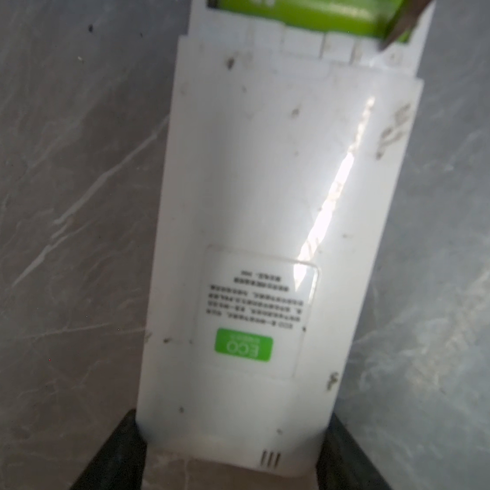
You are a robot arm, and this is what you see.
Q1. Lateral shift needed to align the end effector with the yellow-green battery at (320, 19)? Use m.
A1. right: 0.021 m

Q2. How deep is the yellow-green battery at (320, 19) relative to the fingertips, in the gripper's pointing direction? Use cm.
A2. about 1.7 cm

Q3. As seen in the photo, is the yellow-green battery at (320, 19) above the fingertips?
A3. yes

